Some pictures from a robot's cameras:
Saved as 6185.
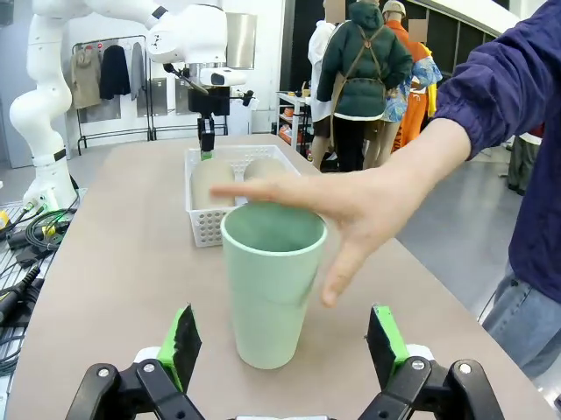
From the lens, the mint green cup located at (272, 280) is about 0.234 meters away.
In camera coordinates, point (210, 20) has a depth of 0.519 meters.
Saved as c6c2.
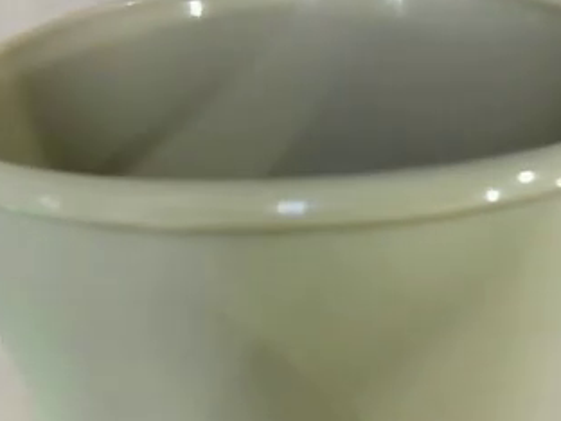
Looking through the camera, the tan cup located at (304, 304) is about 0.047 meters away.
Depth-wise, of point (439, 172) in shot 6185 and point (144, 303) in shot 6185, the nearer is point (439, 172) in shot 6185.
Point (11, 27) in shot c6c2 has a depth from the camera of 0.285 meters.
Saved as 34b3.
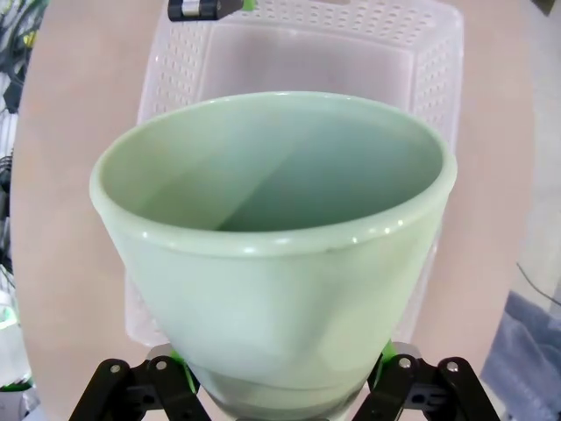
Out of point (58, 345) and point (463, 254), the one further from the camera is point (58, 345).
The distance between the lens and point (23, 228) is 0.303 meters.
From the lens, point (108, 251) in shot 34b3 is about 0.295 meters away.
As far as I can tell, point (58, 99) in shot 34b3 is 0.278 meters from the camera.
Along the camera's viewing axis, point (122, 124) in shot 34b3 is 0.276 meters out.
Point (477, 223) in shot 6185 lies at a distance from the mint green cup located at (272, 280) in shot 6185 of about 2.791 meters.
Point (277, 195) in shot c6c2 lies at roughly 0.042 meters from the camera.
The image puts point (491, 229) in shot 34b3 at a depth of 0.260 meters.
